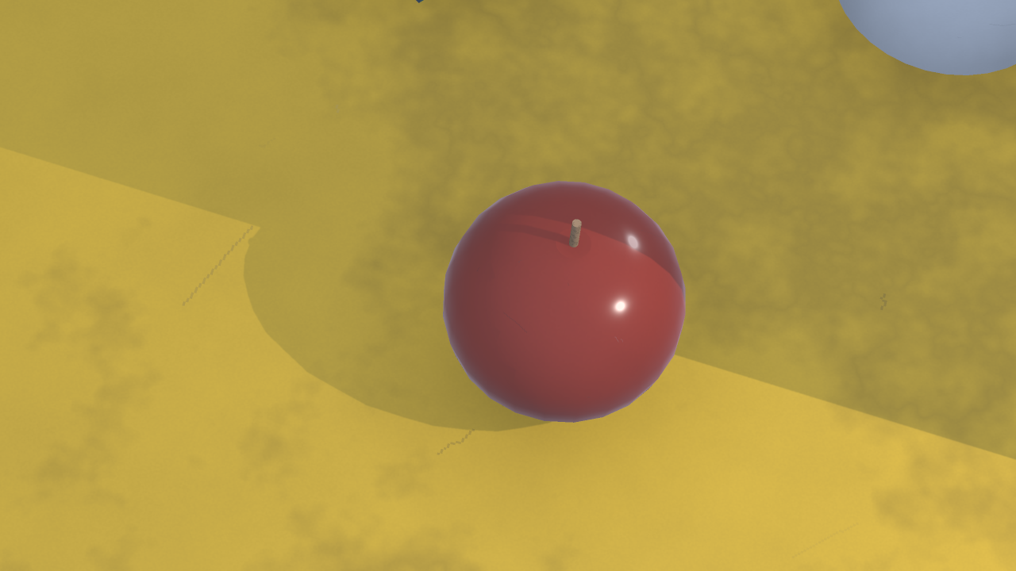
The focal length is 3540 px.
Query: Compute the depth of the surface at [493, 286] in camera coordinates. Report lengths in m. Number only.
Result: 0.942
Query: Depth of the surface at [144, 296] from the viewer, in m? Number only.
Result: 0.995
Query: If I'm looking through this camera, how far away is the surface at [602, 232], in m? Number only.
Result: 0.945
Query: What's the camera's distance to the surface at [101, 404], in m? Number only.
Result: 0.976
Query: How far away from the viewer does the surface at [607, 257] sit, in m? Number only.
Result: 0.941
